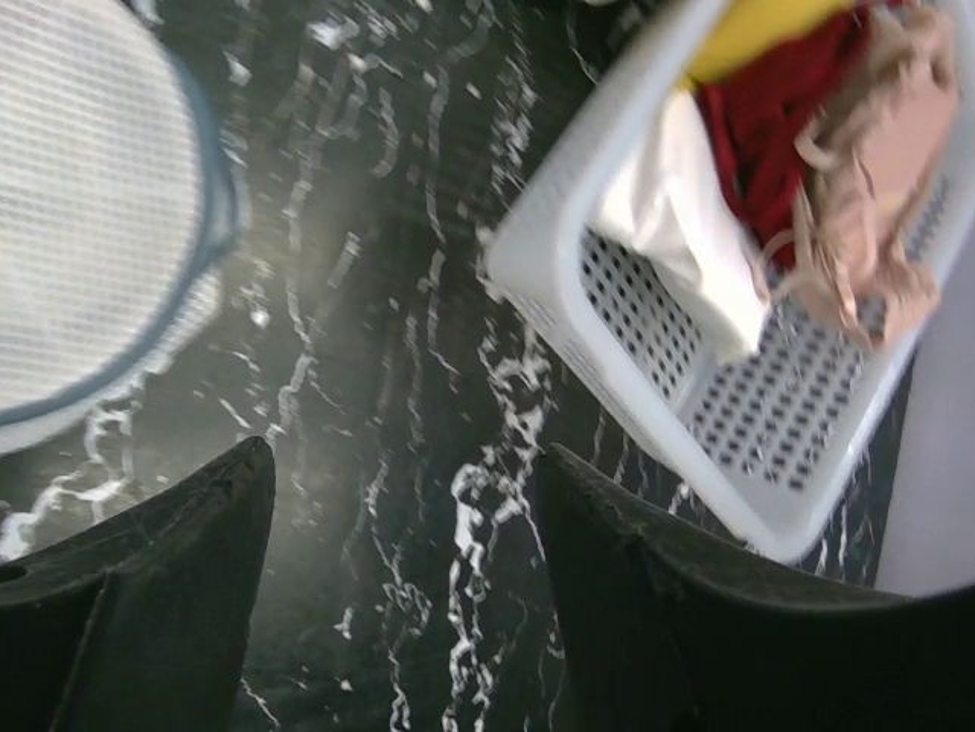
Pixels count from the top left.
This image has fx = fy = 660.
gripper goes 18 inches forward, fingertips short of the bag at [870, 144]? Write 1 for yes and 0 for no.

0

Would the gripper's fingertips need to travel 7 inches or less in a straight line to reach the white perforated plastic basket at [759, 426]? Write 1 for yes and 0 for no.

0

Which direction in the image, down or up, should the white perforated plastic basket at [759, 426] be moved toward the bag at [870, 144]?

Up

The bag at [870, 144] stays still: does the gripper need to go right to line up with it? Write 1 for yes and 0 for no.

1

